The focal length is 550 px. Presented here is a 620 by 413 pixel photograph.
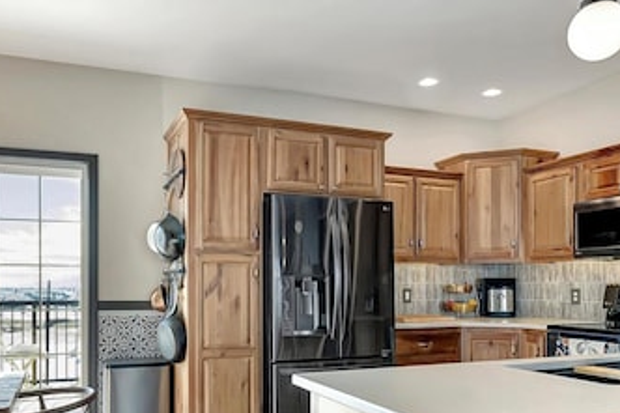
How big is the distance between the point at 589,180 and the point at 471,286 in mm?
1504

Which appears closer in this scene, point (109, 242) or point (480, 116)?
point (109, 242)

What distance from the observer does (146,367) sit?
147 inches

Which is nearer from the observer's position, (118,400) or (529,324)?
(118,400)

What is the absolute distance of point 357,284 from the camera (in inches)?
155

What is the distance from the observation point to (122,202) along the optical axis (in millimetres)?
4240

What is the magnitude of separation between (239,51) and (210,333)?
77.7 inches

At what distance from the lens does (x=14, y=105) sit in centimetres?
401

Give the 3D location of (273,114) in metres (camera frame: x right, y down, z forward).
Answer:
(-0.32, -0.75, 4.82)

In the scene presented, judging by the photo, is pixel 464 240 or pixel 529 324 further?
pixel 464 240

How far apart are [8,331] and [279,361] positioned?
2.35 m

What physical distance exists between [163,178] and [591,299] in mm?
3632

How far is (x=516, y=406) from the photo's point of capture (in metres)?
1.36

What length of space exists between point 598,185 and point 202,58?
309 centimetres

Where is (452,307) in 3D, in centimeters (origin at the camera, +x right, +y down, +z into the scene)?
(134, 97, 525)

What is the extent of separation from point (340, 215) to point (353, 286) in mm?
511

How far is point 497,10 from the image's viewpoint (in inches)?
140

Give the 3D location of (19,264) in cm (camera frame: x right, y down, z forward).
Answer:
(-238, 48, 438)

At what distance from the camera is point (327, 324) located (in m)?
3.82

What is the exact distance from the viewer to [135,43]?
388 cm

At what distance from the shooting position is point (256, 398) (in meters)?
3.72

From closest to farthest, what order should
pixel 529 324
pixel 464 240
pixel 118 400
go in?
pixel 118 400, pixel 529 324, pixel 464 240

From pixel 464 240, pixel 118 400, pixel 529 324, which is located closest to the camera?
pixel 118 400
